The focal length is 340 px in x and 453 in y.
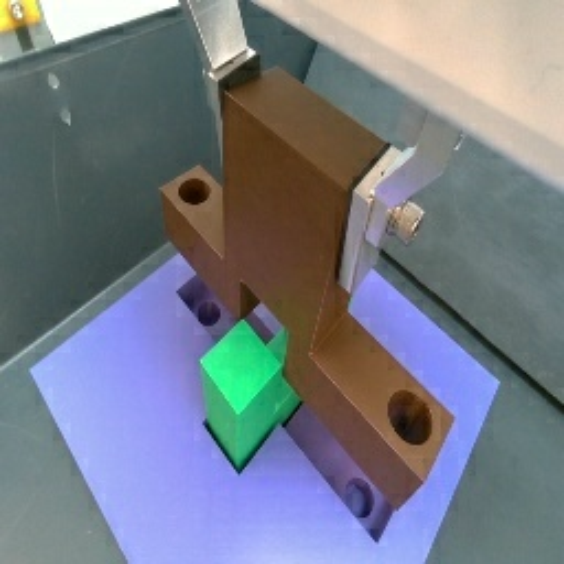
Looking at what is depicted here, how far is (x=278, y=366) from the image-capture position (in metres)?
0.177

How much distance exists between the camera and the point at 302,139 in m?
0.118

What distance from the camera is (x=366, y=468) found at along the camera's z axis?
0.510 ft

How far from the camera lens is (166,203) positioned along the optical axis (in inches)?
8.08

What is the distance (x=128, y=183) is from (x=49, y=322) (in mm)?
112

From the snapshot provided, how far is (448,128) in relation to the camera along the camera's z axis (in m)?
0.085

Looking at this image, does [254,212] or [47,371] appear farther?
[47,371]

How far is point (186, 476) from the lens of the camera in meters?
0.197

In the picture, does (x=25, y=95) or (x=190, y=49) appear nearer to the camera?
(x=25, y=95)

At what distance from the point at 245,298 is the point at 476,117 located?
0.463ft

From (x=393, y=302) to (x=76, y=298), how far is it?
27.2 centimetres

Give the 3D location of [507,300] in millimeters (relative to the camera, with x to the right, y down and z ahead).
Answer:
(218, 14, 320)

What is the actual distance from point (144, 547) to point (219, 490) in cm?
4.3

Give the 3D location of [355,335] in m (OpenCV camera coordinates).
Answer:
(0.039, 0.020, 0.166)

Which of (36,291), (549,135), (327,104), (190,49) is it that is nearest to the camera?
(549,135)

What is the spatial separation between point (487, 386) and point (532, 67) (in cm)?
23.3

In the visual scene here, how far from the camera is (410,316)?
27.0cm

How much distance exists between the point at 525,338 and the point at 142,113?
14.90 inches

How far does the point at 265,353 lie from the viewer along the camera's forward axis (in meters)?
0.179

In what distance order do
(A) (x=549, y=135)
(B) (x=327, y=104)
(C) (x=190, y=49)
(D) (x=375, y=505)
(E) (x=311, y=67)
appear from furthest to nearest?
(E) (x=311, y=67), (C) (x=190, y=49), (D) (x=375, y=505), (B) (x=327, y=104), (A) (x=549, y=135)

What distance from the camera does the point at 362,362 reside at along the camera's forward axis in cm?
15.8

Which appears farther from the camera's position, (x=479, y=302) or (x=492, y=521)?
(x=479, y=302)

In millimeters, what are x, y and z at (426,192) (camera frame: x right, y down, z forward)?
(156, -69, 354)
